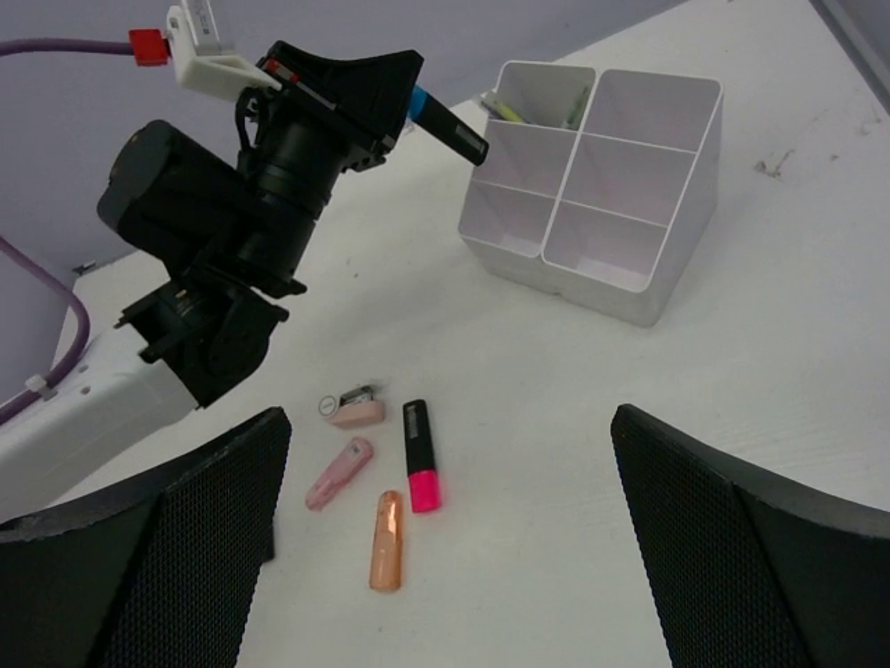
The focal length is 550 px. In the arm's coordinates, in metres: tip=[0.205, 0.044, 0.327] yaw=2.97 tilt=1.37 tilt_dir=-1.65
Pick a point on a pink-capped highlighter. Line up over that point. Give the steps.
Pink-capped highlighter: at (419, 454)
Going straight down, the gripper lands at: (638, 541)
Gap right in the picture ~ -0.179 m
Gap up in the picture ~ 0.084 m
Picture right, in the arm's axes = (cos(yaw), sin(yaw)) = (cos(2.97), sin(2.97)) = (-0.985, 0.171)
Picture up, in the arm's axes = (-sin(yaw), cos(yaw)) = (-0.171, -0.985)
Move = gap right * picture right + gap up * picture up = -0.179 * (-0.985, 0.171) + 0.084 * (-0.171, -0.985) = (0.162, -0.113) m
Target = tip + move = (0.205, 0.044) + (0.162, -0.113) = (0.367, -0.069) m
Distance to move = sqrt(0.162**2 + (-0.113)**2) = 0.198 m
Already lined up (within 0.02 m)? 0.198 >= 0.02, so no
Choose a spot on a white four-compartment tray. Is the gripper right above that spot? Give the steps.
White four-compartment tray: at (654, 285)
Going straight down, the gripper lands at: (638, 541)
Gap right in the picture ~ 0.048 m
Gap up in the picture ~ 0.177 m
Picture right, in the arm's axes = (cos(yaw), sin(yaw)) = (cos(2.97), sin(2.97)) = (-0.985, 0.171)
Picture up, in the arm's axes = (-sin(yaw), cos(yaw)) = (-0.171, -0.985)
Move = gap right * picture right + gap up * picture up = 0.048 * (-0.985, 0.171) + 0.177 * (-0.171, -0.985) = (-0.078, -0.166) m
Target = tip + move = (0.205, 0.044) + (-0.078, -0.166) = (0.127, -0.122) m
Distance to move = sqrt((-0.078)**2 + (-0.166)**2) = 0.183 m
Lined up (within 0.02 m)? 0.183 >= 0.02, so no
